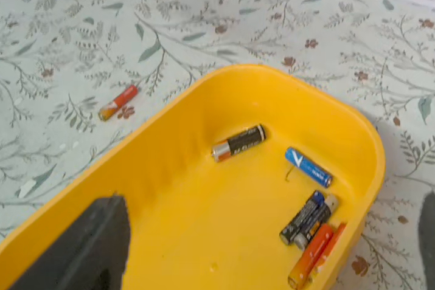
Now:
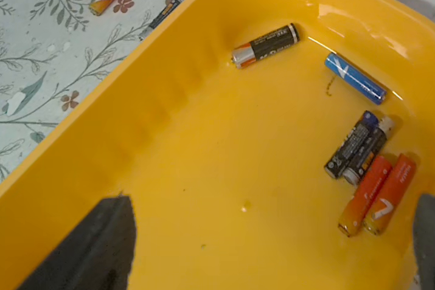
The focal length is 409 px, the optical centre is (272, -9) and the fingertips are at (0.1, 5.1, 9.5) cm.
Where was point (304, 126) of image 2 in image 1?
[265, 204]
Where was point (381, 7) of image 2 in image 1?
[327, 105]
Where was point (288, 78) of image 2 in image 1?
[255, 168]
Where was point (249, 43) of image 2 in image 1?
[225, 139]
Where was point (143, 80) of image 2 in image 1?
[140, 155]
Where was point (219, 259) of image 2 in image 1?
out of view
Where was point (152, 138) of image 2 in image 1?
[141, 213]
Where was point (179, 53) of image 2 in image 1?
[168, 143]
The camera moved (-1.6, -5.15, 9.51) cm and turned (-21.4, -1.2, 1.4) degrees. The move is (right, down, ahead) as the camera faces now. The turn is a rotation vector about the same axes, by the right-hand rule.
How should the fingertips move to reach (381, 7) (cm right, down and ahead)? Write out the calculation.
Same point in image 1: (327, 105)
Lens distortion: small, but non-square pixels can throw off triangulation
Estimated depth ≈ 23.9 cm
Right of the camera = (x - centre x) * depth / focal length = (381 - 272) * 23.9 / 409 = 6.4 cm
Down from the camera = (y - centre y) * depth / focal length = (7 - (-9)) * 23.9 / 409 = 0.9 cm
From the fingertips = (right, down, depth) - fingertips = (6.4, 0.9, 23.9) - (0.1, 5.1, 9.5) = (6.3, -4.2, 14.4) cm
Would closing now pinch that exact spot? no
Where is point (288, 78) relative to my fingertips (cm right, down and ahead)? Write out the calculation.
Same point in image 1: (255, 168)
Lens distortion: small, but non-square pixels can throw off triangulation
Estimated depth ≈ 28.3 cm
Right of the camera ≈ 1.1 cm
Down from the camera ≈ 5.6 cm
From the fingertips = (right, down, depth) - fingertips = (1.1, 5.6, 28.3) - (0.1, 5.1, 9.5) = (1.0, 0.5, 18.8) cm
Would closing now pinch that exact spot? no
